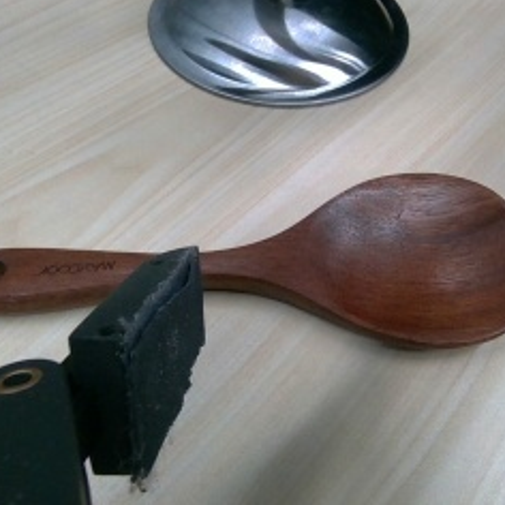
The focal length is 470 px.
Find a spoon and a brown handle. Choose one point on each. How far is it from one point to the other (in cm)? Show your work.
Spoon: pixel (401, 262), depth ≈ 18.6 cm
Brown handle: pixel (9, 279), depth ≈ 16.1 cm
Gap across the image ≈ 14.1 cm
Depth gap = 18.6 - 16.1 = 2.5 cm
Distance = √(gap across the image² + depth gap²) = √(14.1² + 2.5²) = 14.3 cm
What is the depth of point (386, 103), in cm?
24.3
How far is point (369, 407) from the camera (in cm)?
16.2
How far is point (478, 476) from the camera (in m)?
0.15
